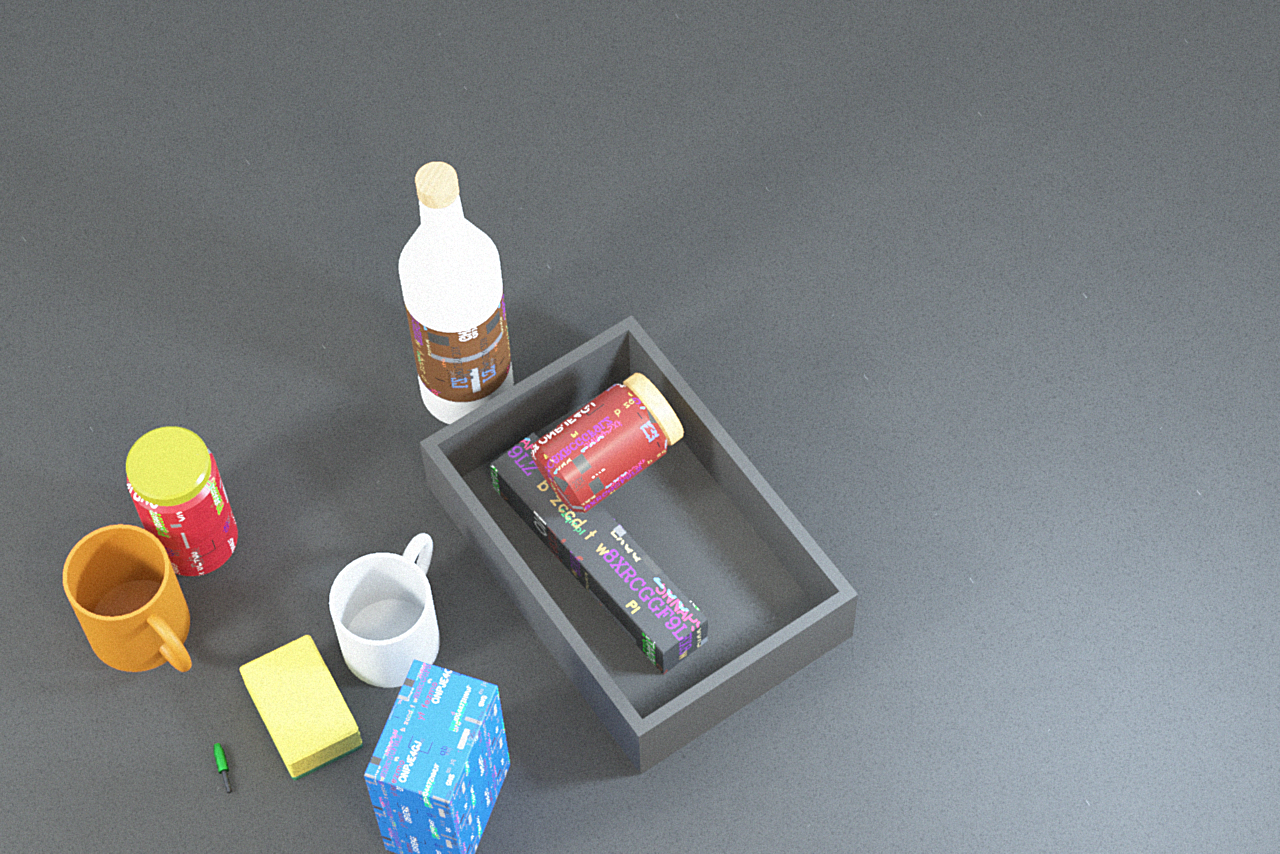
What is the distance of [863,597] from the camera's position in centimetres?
210.2

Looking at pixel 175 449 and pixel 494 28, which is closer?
pixel 175 449

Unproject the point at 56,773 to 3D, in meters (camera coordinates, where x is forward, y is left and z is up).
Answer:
(2.044, 0.443, -0.263)

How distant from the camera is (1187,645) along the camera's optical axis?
2078 mm

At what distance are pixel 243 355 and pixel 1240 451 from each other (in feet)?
2.67

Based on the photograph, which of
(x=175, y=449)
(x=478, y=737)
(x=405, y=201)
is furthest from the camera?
(x=405, y=201)

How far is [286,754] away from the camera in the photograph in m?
2.01

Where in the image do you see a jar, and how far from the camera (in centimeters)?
(606, 443), 204.3 centimeters

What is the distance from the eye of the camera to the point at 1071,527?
2128mm

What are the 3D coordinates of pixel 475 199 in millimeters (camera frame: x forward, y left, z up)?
(2289, 140, 194)

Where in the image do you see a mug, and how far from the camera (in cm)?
[122, 588], 211.3 cm

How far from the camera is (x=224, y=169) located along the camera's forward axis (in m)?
2.31

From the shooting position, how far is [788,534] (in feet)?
6.75

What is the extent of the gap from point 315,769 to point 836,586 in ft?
1.37

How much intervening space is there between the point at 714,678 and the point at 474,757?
19.9cm

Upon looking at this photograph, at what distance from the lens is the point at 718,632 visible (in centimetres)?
208.7

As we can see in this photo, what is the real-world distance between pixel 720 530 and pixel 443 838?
35.4 cm

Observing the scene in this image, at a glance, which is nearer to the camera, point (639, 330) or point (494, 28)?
point (639, 330)

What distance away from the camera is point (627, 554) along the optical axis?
6.806 feet
